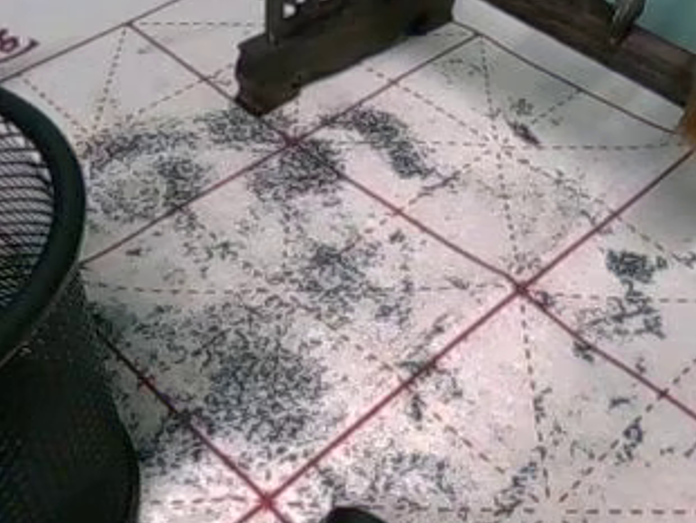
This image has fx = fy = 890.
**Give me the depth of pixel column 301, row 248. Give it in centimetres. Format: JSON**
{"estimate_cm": 27.3}

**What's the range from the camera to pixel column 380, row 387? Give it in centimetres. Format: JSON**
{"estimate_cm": 23.8}

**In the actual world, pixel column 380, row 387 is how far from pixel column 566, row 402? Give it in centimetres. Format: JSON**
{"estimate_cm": 5.0}

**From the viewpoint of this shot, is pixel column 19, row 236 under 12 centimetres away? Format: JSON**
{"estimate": false}

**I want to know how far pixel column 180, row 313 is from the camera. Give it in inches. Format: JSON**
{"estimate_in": 10.0}

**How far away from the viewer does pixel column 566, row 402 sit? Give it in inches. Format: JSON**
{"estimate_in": 9.3}

